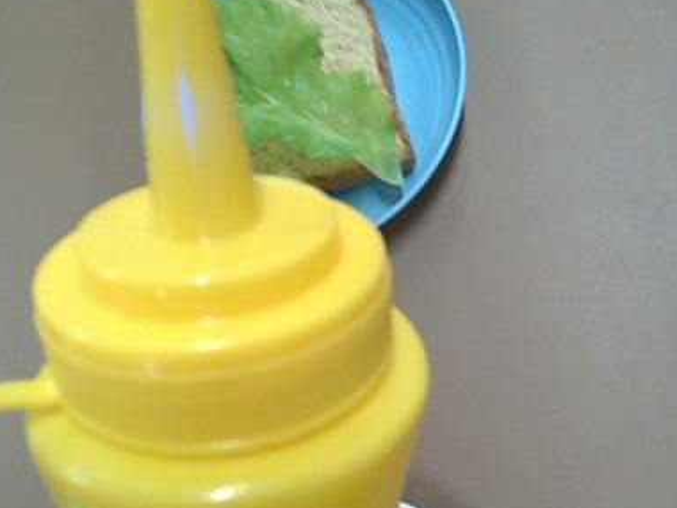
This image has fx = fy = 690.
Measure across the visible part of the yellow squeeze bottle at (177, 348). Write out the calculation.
True size ≈ 3.9 cm
Edge pixels: (44, 342), (424, 361)
Size in pixels = sqrt((424 - 44)^2 + (361 - 342)^2) = 380 px
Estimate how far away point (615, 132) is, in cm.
36.2
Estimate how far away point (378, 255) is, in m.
0.069
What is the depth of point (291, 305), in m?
0.061
